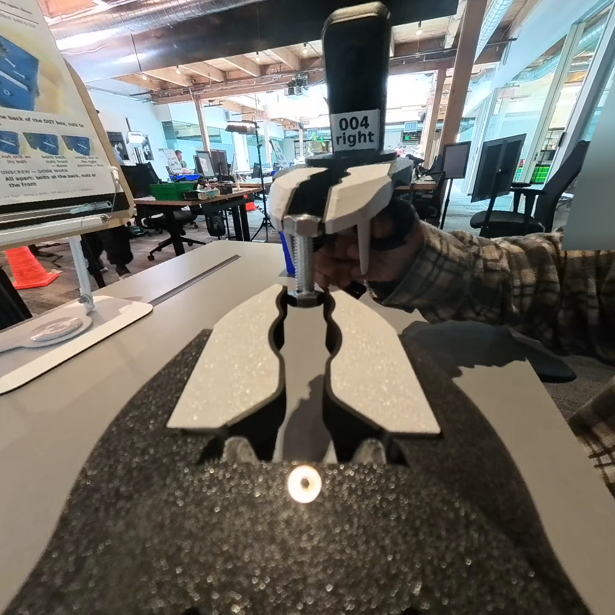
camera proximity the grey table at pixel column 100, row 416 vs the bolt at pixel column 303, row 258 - The bolt.
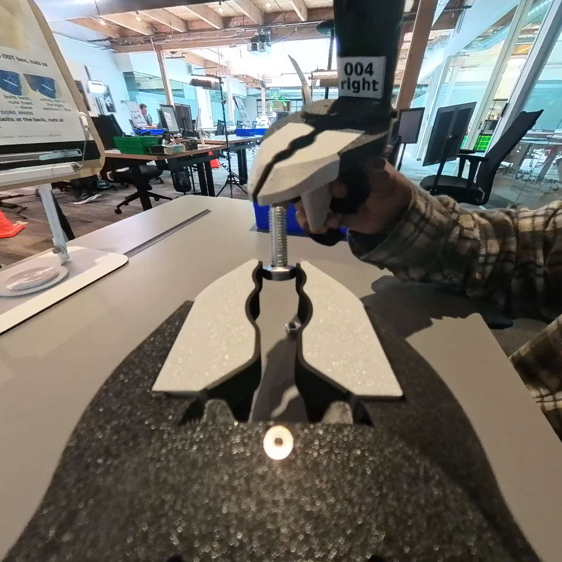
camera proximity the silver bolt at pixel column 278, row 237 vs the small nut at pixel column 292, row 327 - The silver bolt.
